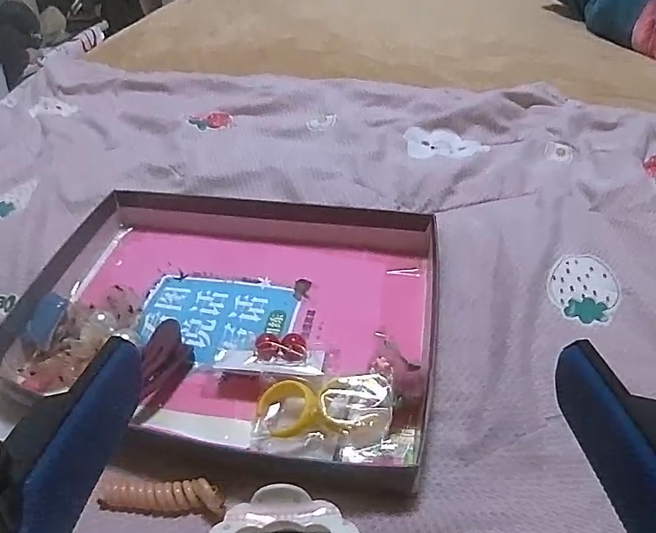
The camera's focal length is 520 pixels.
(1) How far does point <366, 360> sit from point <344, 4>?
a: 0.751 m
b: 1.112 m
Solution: b
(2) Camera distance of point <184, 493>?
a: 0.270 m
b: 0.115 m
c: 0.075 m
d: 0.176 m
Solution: a
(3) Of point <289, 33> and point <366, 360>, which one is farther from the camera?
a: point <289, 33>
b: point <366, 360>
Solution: a
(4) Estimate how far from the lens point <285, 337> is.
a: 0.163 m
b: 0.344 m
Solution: b
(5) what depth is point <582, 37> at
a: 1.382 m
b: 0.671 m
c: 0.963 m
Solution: c
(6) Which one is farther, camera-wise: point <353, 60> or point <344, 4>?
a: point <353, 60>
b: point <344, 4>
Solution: b
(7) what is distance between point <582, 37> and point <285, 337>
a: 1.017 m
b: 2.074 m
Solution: a
